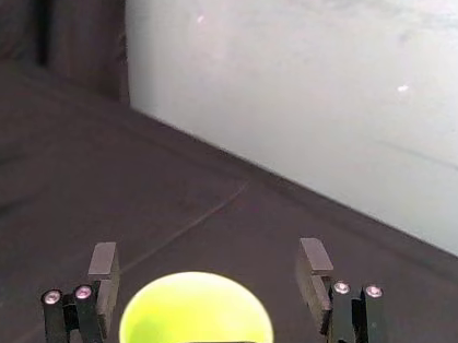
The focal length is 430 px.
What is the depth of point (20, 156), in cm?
51.0
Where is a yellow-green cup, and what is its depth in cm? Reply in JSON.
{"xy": [196, 316], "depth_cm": 21.4}
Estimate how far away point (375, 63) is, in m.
0.618
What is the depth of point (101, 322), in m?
0.152
